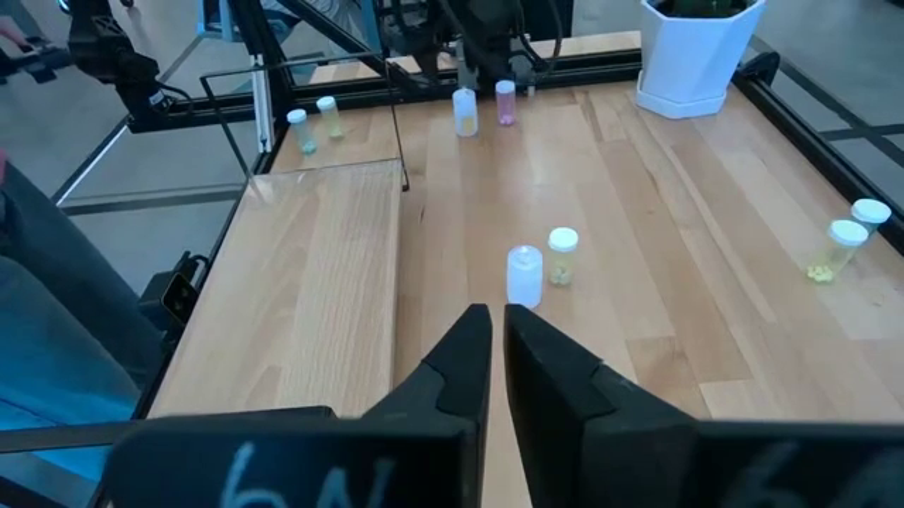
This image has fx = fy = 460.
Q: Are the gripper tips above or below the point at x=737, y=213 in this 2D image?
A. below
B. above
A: A
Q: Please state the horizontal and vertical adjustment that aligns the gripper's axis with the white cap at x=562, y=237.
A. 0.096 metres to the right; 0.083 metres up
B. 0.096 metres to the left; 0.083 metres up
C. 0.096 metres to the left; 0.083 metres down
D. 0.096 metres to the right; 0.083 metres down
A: D
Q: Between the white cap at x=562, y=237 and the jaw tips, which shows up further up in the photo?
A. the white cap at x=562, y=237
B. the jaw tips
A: A
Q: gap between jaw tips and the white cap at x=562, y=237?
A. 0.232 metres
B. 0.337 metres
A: B
